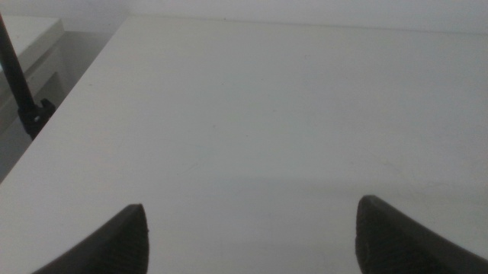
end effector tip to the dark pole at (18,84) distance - 43.8cm.
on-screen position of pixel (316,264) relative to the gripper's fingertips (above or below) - Below.
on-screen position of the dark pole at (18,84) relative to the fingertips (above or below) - Above.
